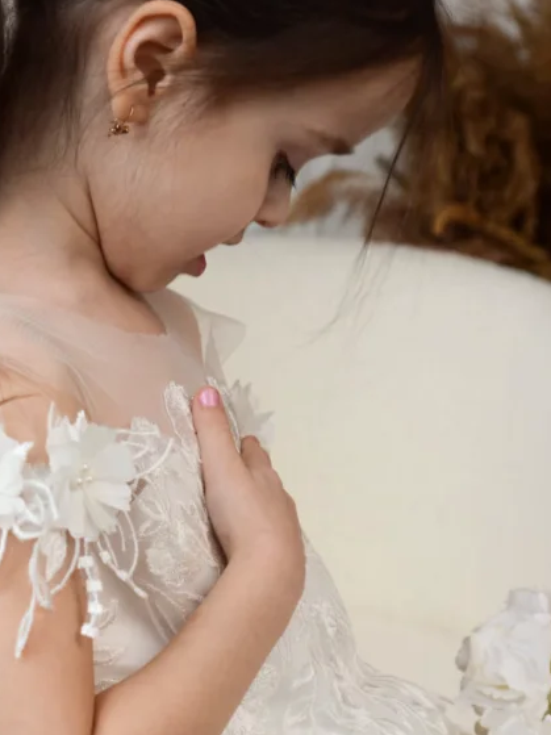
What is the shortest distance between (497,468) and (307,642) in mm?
604

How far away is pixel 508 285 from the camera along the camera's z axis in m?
1.33

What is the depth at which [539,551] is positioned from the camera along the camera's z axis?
4.07ft

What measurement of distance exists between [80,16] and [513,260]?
90 centimetres

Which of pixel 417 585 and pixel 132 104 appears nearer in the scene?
pixel 132 104

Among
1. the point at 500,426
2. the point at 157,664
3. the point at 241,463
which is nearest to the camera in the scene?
the point at 157,664

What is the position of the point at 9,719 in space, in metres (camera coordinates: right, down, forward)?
(-0.11, 0.15, 0.51)

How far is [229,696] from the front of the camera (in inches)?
22.7

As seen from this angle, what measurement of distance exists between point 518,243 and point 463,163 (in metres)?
0.11

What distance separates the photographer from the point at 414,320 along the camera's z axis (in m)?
1.36

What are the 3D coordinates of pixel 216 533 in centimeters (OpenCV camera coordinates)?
(-3, 9, 67)

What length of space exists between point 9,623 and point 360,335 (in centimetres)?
90

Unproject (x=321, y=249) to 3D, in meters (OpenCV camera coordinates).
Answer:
(0.05, -0.13, 1.41)

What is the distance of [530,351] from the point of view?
130 centimetres

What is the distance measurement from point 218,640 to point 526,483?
29.0 inches

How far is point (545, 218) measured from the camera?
1.47m

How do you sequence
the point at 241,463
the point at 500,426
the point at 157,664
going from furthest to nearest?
the point at 500,426
the point at 241,463
the point at 157,664

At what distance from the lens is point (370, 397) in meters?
1.37

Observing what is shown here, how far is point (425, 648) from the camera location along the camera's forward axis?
122 cm

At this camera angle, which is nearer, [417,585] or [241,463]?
[241,463]

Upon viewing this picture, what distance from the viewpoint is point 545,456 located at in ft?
4.13

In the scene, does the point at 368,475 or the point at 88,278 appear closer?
the point at 88,278

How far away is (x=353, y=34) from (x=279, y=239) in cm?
80
